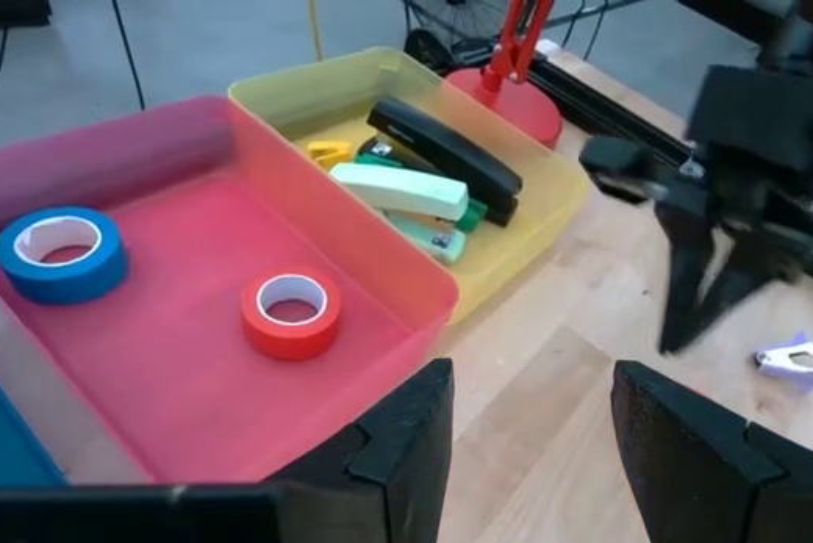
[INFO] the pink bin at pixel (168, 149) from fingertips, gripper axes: 24.5 centimeters to the left, 2.4 centimeters up, 28.8 centimeters forward.
